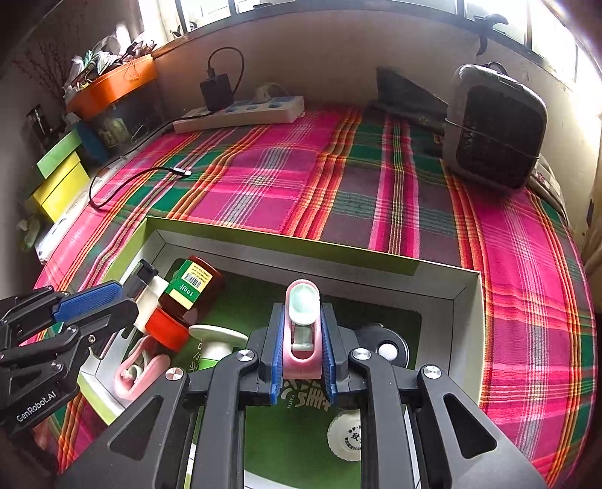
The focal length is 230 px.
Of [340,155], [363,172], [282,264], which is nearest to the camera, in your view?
[282,264]

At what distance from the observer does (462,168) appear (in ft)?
0.631

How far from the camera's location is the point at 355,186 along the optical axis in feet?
0.673

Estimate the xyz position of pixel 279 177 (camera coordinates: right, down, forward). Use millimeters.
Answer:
(-20, -76, 226)

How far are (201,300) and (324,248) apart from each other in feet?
0.254

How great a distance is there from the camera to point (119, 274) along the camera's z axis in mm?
144

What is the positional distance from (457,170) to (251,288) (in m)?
0.241

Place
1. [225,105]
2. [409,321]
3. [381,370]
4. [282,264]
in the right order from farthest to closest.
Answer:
[225,105]
[282,264]
[409,321]
[381,370]

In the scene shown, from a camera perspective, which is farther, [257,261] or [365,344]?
[257,261]

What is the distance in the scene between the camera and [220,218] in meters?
0.199

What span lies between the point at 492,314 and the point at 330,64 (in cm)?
42.3

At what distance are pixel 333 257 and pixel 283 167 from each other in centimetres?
14.7

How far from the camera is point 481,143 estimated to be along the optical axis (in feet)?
0.524

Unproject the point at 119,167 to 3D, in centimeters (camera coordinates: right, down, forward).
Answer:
(-37.3, -17.7, 34.9)

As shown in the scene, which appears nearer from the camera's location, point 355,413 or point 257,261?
point 355,413

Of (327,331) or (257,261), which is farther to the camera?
(257,261)

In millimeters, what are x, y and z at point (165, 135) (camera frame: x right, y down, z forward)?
(-291, -256, 396)

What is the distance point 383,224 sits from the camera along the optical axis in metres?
0.176

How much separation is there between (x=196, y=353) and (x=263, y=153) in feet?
0.733

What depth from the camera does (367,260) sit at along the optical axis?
0.395ft

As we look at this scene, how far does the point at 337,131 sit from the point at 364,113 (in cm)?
9.3

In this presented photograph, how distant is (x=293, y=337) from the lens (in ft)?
0.339

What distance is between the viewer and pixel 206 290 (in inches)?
5.04
